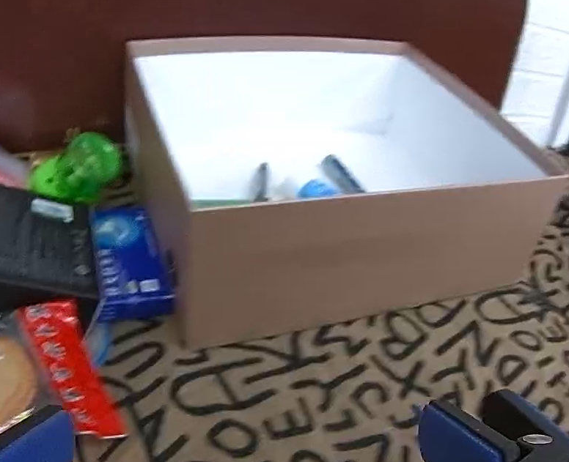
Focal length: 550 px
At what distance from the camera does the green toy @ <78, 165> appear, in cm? about 40.0 cm
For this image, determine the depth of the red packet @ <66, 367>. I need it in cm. about 28.0 cm
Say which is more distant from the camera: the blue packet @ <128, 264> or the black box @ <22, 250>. the blue packet
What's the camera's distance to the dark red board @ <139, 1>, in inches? about 17.8 in
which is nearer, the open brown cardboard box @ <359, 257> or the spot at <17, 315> the spot at <17, 315>
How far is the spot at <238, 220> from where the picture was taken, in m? about 0.292 m
